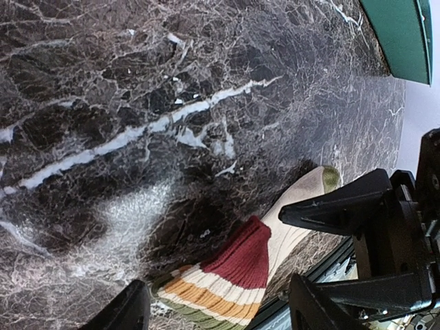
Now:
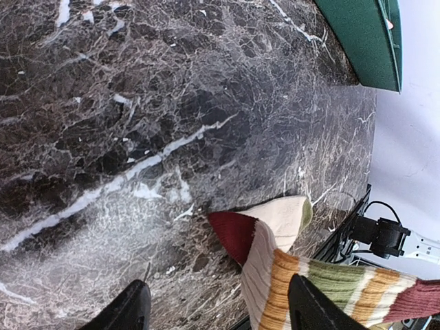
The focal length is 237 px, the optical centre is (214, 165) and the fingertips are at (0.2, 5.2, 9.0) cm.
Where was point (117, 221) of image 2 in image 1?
[157, 167]
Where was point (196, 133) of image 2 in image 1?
[244, 87]
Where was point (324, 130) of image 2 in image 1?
[358, 112]
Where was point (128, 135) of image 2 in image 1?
[179, 75]
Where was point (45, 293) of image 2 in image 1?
[64, 245]
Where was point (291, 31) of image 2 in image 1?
[330, 9]
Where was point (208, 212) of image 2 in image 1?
[249, 173]
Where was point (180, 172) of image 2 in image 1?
[226, 124]
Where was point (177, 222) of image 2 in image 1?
[218, 178]
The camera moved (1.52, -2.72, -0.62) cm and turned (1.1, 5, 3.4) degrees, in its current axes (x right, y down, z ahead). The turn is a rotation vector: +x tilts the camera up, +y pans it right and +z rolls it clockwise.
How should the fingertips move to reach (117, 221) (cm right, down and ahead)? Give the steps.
In image 1: (157, 167)
Lens distortion: too large to triangulate
Estimated depth ≈ 12.7 cm
Right of the camera ≈ -5.6 cm
Down from the camera ≈ 3.2 cm
Offset = (right, down, depth) - fingertips = (-5.6, 3.2, 12.7) - (0.2, 5.2, 9.0) = (-5.8, -2.0, 3.7) cm
Is that point where the fingertips would close? no
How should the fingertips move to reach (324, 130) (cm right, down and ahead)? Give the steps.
In image 1: (358, 112)
Lens distortion: too large to triangulate
Estimated depth ≈ 28.8 cm
Right of the camera ≈ 14.6 cm
Down from the camera ≈ -4.7 cm
Offset = (right, down, depth) - fingertips = (14.6, -4.7, 28.8) - (0.2, 5.2, 9.0) = (14.4, -9.9, 19.8) cm
Is that point where the fingertips would close? no
